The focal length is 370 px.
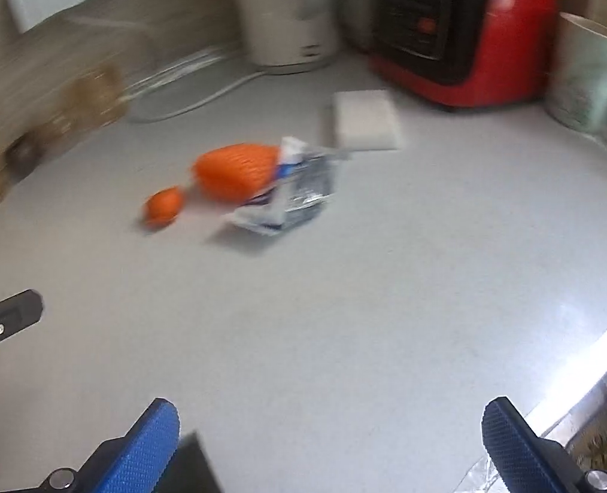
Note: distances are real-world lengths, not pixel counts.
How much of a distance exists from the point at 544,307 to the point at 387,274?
11.8cm

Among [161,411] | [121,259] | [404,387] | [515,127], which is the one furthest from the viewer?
[515,127]

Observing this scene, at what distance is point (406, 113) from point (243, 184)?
0.212 meters

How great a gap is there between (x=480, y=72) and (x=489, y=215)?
183 millimetres

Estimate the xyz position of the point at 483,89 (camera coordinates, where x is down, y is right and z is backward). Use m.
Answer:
(-0.185, 0.197, -0.355)

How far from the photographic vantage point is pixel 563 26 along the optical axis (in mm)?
289

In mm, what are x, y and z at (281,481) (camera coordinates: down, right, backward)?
(130, -15, -176)

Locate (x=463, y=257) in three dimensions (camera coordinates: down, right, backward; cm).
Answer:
(0.6, 11.8, -25.6)

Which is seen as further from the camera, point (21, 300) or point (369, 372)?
point (369, 372)

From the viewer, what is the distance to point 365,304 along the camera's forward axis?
0.798 ft

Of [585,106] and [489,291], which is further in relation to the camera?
[585,106]

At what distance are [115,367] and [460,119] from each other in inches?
16.40

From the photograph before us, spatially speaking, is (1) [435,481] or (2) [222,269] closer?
(1) [435,481]

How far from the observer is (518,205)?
28.2 centimetres

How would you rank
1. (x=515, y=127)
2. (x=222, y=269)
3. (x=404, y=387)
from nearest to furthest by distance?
(x=404, y=387) → (x=222, y=269) → (x=515, y=127)

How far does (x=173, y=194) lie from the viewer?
1.065ft

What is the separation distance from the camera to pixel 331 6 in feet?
1.503

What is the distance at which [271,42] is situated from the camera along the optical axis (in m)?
0.479

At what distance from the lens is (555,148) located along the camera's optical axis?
331mm

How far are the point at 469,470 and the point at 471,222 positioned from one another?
7.44 inches

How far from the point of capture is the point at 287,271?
0.271 m

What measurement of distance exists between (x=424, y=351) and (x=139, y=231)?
273 millimetres

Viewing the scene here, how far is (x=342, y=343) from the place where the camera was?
8.95 inches
